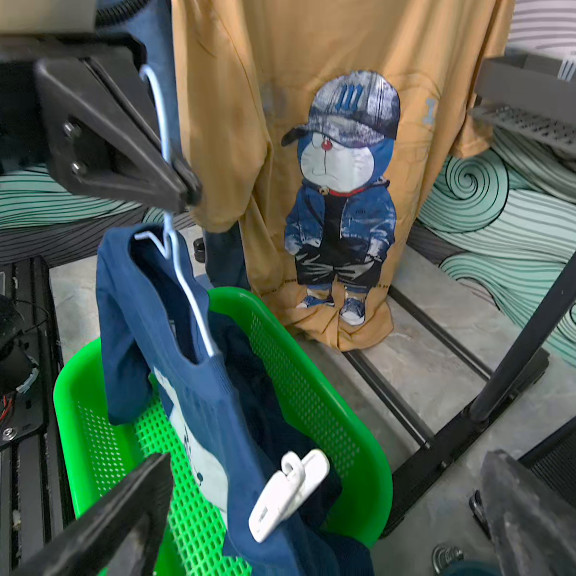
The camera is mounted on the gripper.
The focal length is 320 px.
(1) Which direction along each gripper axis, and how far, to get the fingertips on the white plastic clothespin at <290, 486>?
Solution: 1.5 cm to the left, then 6.3 cm down, then 3.6 cm forward
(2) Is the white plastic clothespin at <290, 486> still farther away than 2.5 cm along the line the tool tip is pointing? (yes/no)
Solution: yes
